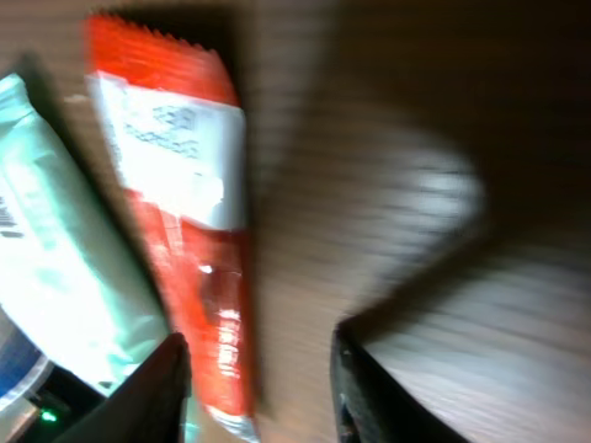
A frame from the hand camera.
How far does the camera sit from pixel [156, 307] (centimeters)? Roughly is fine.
13cm
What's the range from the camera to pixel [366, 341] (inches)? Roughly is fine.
4in
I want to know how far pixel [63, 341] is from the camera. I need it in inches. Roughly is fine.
5in
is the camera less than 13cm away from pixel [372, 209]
Yes
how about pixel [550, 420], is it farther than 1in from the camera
Yes
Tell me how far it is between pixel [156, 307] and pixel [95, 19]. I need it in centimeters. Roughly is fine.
9cm
